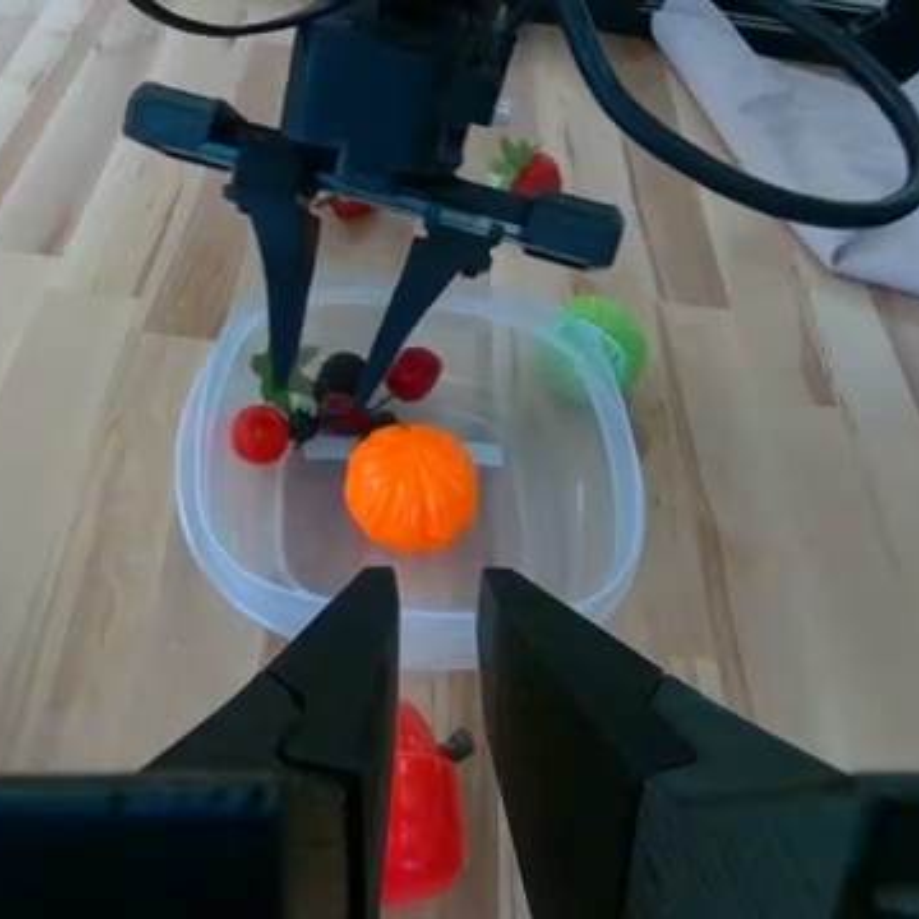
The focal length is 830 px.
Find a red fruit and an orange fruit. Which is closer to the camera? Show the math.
Red fruit: at (422, 792), depth: about 25.0 cm
Orange fruit: at (409, 486), depth: about 31.2 cm
Depths: 25.0 < 31.2
Closer: red fruit
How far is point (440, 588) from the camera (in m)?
0.326
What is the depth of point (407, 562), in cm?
33.1
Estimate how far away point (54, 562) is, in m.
0.315
